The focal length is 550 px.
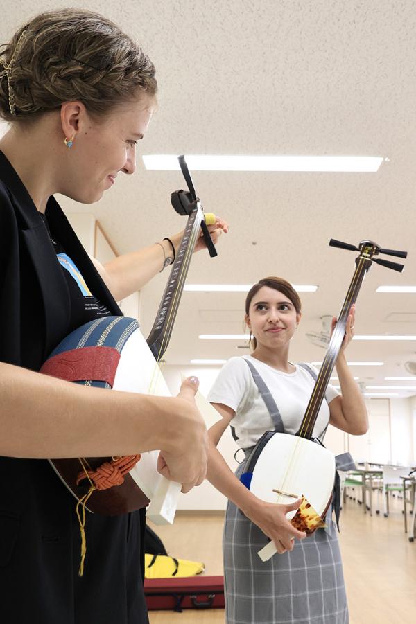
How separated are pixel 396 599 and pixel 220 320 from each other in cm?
528

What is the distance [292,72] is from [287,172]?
118 cm

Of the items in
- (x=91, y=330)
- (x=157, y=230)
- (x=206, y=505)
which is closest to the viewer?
(x=91, y=330)

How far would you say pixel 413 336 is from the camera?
9836 mm

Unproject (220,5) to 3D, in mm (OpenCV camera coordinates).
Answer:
(56, -1421, 2541)

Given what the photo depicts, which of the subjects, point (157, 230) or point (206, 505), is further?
point (206, 505)

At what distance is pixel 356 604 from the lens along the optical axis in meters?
4.12

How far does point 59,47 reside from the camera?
28.1 inches

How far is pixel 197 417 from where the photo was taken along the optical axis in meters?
0.62

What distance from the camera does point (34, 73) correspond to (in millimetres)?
717

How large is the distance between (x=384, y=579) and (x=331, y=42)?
457 centimetres

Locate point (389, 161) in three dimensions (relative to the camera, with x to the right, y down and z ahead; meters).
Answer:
(1.32, -1.09, 3.99)

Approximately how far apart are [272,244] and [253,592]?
182 inches

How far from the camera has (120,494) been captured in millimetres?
691

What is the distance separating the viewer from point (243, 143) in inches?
148

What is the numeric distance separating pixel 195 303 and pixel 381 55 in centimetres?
544

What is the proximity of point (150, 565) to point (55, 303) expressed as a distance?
486 centimetres

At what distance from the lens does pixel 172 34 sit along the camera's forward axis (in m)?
2.74

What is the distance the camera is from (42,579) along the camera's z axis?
2.04 ft

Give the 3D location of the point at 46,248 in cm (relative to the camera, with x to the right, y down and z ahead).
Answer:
(-21, -8, 71)

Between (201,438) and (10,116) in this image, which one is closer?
(201,438)

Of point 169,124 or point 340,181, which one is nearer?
point 169,124

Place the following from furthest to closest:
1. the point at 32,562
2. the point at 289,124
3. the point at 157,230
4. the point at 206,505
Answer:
the point at 206,505 > the point at 157,230 > the point at 289,124 > the point at 32,562
